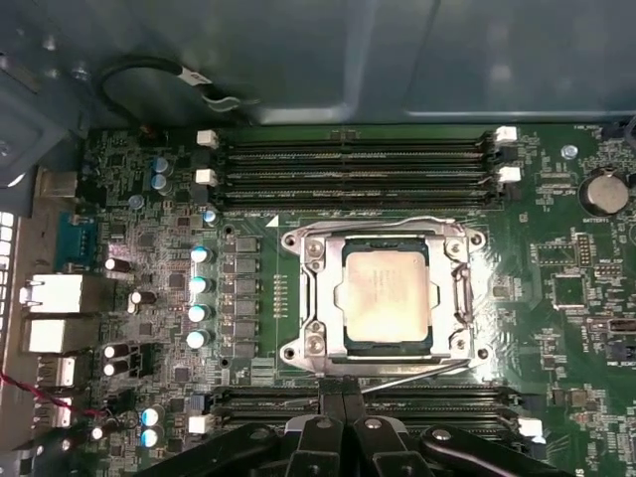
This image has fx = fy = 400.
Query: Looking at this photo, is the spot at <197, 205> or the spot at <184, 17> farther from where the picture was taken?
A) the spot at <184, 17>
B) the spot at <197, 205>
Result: B)
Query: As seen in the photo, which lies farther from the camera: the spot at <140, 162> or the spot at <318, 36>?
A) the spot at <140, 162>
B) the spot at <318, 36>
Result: A)
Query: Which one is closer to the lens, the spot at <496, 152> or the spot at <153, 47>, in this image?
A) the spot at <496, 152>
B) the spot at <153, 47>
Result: B)
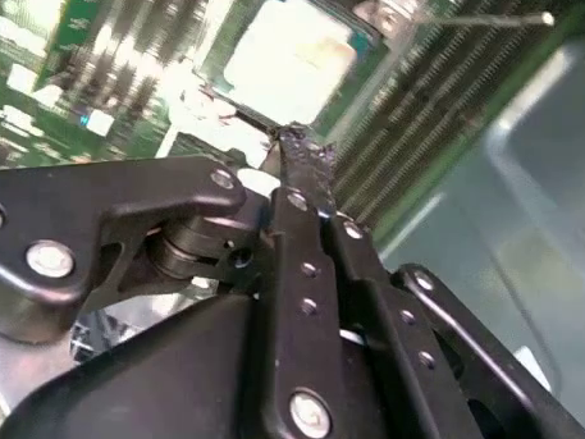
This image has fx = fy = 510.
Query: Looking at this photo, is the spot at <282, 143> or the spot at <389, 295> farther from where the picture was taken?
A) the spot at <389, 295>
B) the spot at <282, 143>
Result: B)
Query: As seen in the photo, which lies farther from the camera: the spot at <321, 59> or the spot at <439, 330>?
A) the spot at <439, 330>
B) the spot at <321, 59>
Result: B)
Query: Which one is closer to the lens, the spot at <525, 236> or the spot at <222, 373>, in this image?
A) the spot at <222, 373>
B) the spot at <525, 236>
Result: A)
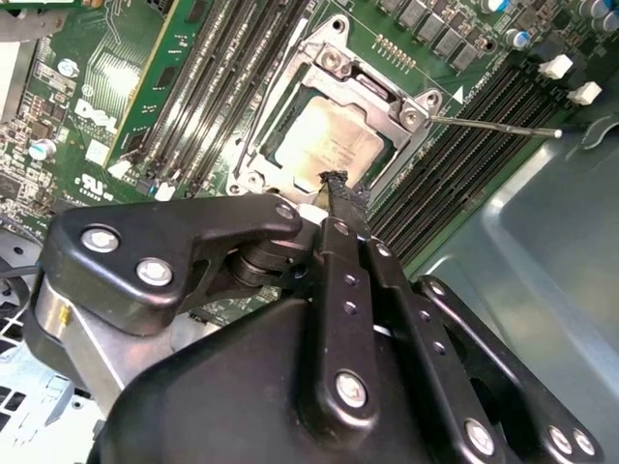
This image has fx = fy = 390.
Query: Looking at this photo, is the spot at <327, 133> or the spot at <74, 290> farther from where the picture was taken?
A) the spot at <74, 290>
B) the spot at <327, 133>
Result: B)
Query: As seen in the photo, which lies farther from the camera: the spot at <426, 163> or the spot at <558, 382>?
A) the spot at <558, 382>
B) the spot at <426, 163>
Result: B)
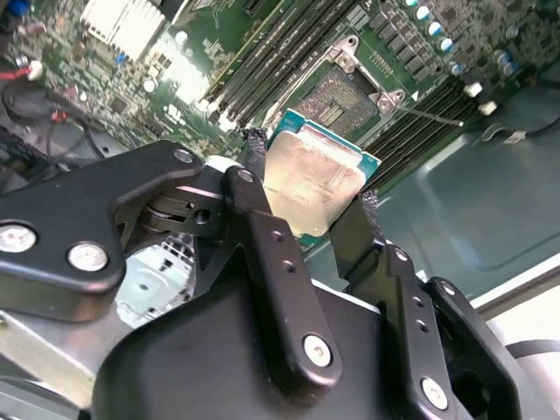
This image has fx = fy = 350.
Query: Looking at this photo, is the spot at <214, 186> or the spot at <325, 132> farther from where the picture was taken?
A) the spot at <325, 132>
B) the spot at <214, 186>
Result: A)
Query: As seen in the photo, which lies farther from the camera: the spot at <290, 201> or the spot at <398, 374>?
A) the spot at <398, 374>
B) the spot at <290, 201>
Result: B)
